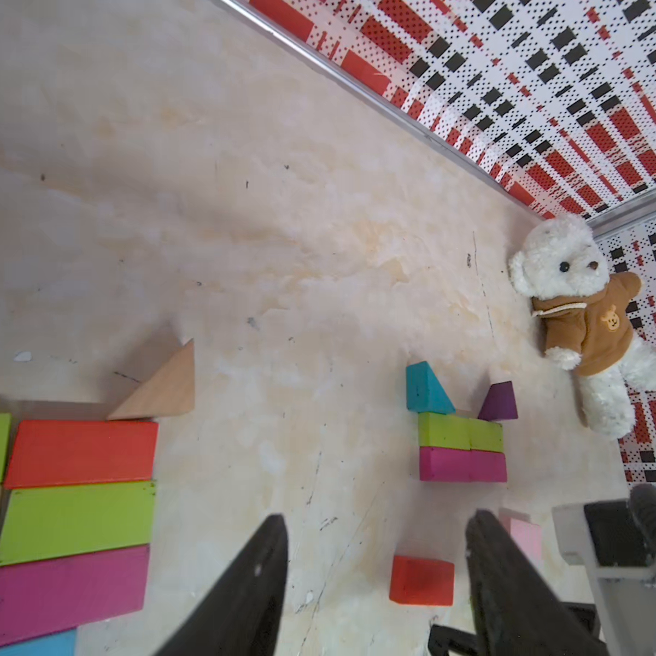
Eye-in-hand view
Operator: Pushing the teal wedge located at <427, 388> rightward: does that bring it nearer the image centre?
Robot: No
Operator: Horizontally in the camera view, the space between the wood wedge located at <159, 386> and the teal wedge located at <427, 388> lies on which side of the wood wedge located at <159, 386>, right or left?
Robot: Right
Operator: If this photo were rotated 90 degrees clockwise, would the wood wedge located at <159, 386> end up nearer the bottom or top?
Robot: Top
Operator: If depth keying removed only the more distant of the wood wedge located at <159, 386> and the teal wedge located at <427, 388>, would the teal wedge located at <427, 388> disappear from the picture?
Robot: Yes
